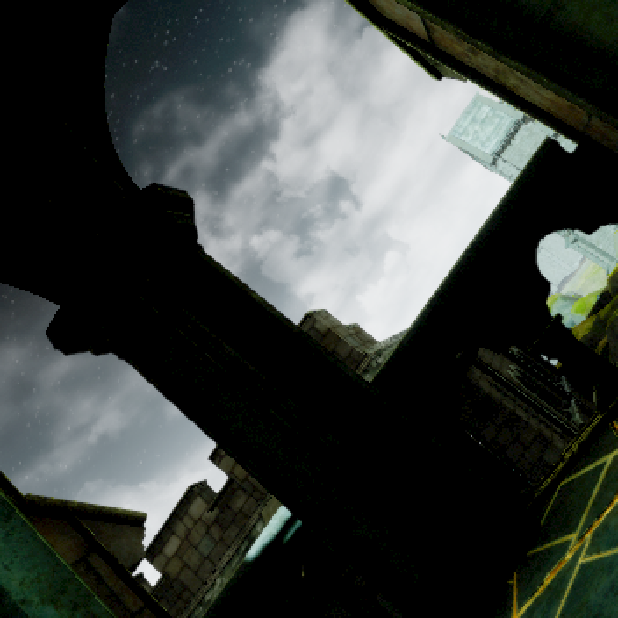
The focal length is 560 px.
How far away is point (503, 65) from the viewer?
11.3 ft

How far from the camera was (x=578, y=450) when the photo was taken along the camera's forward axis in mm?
3421

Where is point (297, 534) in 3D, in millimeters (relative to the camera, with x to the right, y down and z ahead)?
(-61, 1654, 4354)

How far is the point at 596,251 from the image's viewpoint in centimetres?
4929

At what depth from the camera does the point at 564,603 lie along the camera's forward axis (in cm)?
242

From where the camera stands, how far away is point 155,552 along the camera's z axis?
55.5 feet

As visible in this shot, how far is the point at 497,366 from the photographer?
14759mm

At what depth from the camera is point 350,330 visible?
50.9 ft

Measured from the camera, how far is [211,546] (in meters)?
16.2

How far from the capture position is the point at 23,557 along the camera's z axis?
53.6 inches
